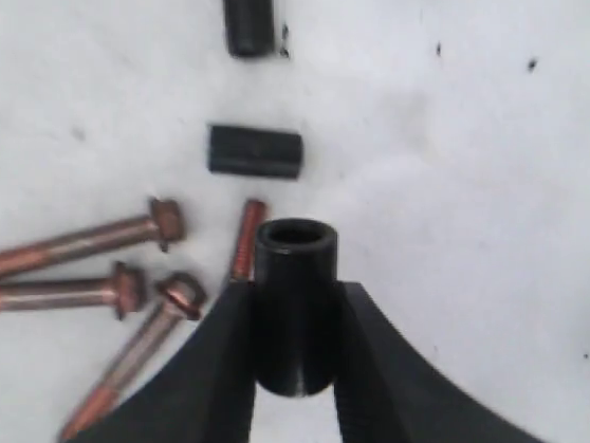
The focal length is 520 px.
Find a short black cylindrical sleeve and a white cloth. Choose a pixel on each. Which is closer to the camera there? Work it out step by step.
Short black cylindrical sleeve: at (296, 259), depth ≈ 10.3 cm
White cloth: at (500, 223), depth ≈ 22.5 cm
Depths: 10.3 < 22.5
Closer: short black cylindrical sleeve
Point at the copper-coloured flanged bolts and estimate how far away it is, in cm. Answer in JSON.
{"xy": [78, 247], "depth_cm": 19.3}
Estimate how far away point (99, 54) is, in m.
0.195
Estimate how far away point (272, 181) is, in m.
0.209
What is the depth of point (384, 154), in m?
0.216
